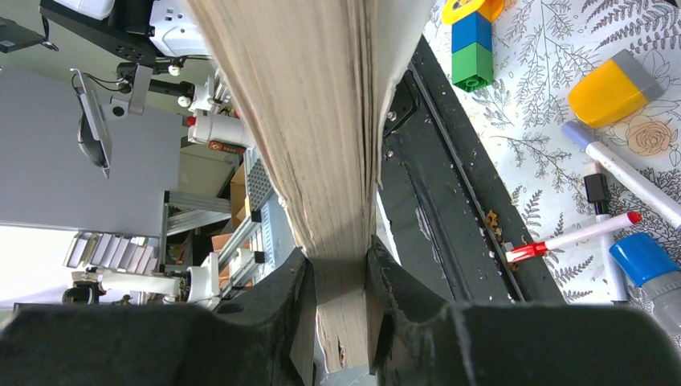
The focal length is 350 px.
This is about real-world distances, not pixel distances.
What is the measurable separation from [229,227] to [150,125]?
0.931 metres

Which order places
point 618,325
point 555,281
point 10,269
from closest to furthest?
point 618,325, point 555,281, point 10,269

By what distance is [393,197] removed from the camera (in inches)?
18.92

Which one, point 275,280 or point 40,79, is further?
point 40,79

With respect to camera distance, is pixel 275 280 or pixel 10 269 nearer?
pixel 275 280

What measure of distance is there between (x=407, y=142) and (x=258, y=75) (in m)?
0.413

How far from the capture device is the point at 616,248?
9.86 inches

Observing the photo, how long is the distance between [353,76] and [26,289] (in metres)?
2.443

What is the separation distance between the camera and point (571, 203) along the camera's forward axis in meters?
0.302

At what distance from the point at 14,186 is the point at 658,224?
2540mm

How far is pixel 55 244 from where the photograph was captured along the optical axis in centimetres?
187.1

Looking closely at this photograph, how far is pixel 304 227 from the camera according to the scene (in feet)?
0.364

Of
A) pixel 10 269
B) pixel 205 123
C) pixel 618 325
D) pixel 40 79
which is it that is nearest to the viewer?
pixel 618 325

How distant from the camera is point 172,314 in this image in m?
0.039

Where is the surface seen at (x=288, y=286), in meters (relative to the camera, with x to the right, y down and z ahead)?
(-0.014, 0.022, 0.087)

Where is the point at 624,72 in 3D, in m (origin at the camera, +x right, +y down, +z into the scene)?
(0.218, -0.096, 0.266)

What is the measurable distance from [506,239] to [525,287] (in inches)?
1.96

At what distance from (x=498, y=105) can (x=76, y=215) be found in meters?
2.286

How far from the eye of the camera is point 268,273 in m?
0.096

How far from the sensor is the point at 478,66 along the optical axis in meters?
0.371

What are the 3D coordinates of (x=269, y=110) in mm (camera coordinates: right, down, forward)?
(-19, -21, 86)

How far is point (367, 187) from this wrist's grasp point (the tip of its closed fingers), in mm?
48

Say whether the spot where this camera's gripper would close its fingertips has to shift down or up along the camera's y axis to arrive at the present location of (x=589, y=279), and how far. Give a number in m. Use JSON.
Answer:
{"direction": "down", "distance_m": 0.049}

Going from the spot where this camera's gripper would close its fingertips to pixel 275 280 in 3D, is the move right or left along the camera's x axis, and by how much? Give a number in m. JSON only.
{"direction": "left", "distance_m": 0.018}

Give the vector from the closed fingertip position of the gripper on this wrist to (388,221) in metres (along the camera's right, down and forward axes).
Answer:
(0.062, 0.016, 0.332)

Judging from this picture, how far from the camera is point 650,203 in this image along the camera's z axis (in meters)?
0.252

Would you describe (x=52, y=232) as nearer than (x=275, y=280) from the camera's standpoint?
No
